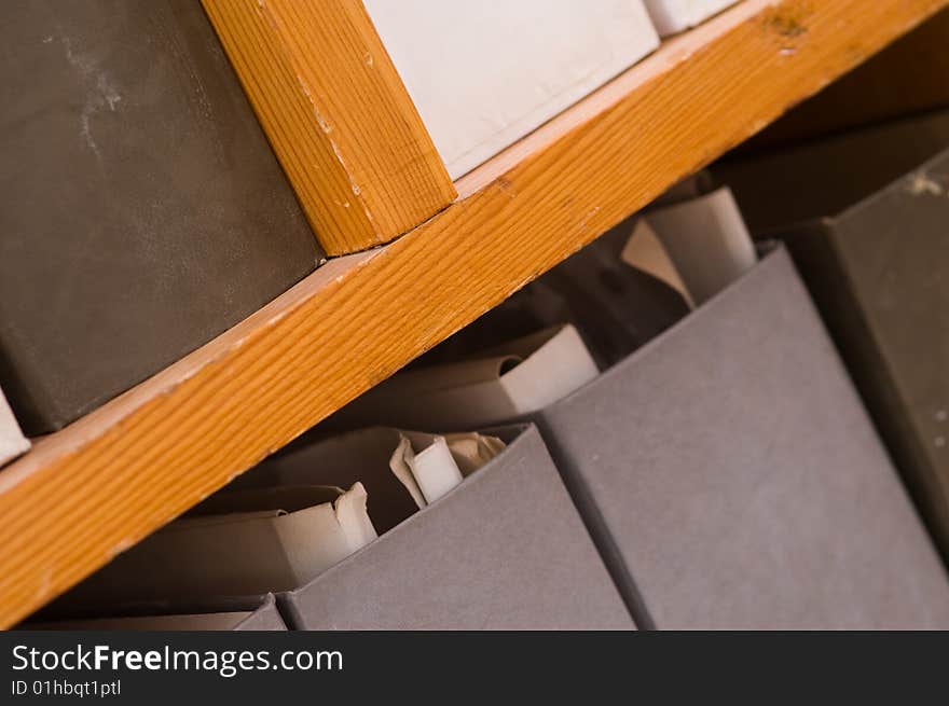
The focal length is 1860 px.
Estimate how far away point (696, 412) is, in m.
0.669
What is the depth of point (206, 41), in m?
0.572
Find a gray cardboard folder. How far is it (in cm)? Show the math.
Pixel: (459, 551)
Edge pixels: (246, 476), (602, 564)
Span in the image = √((602 − 246)² + (564 − 476)²) = 367 px
Actual span ≈ 12.0 cm
Depth = focal length × actual span ÷ span in the image = 1860 × 12.0 ÷ 367 = 60.8 cm
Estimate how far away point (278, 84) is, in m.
0.570
